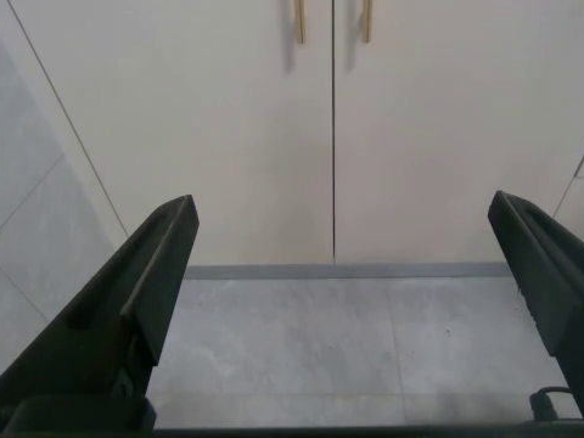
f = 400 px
[INFO] the spot at pixel (510, 55) compared to the spot at pixel (361, 299), nearer: the spot at pixel (510, 55)
[INFO] lens-to-spot at pixel (484, 95) distance: 55cm
[INFO] depth to the cabinet doors at (325, 122): 60cm
[INFO] distance the spot at pixel (361, 299) to the cabinet doors at (325, 122): 47cm
[INFO] the spot at pixel (320, 162) depth from viewpoint: 65cm
[INFO] farther item, the spot at pixel (78, 149) vs the spot at pixel (416, 230): the spot at pixel (416, 230)
[INFO] the spot at pixel (118, 119) camera depth: 61cm
